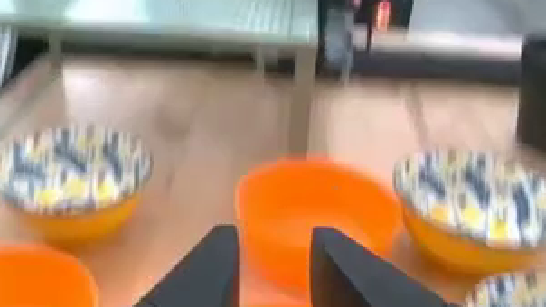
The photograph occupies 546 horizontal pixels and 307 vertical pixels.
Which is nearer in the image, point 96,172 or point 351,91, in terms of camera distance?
point 96,172

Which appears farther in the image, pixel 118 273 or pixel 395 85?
pixel 395 85

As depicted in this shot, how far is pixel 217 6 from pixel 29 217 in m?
0.250

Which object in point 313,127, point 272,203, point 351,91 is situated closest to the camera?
point 272,203

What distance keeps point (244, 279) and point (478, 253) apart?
15.9 centimetres

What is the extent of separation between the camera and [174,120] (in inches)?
24.65

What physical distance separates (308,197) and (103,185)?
0.553 feet

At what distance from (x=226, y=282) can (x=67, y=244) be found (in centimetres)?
37.4

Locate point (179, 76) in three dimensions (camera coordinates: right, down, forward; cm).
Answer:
(-11.9, -9.6, 73.5)

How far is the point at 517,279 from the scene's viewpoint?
34.6 centimetres

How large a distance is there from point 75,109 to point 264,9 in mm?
252

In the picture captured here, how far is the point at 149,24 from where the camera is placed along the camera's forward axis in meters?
0.472

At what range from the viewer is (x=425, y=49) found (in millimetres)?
836

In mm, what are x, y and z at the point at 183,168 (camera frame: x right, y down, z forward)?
(-84, 14, 537)

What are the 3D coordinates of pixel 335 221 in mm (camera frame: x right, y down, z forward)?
(48, 54, 475)

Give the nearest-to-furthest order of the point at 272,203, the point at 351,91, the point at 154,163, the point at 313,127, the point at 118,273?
the point at 118,273 → the point at 272,203 → the point at 154,163 → the point at 313,127 → the point at 351,91

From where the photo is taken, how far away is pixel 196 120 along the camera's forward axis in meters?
0.629

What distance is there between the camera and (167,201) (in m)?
0.491

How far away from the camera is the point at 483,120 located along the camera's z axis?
2.213 ft

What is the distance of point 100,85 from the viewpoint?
27.30 inches

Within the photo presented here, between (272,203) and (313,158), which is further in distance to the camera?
(313,158)

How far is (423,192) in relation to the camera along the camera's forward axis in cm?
47.2

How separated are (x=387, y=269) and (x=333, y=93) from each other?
64.3cm
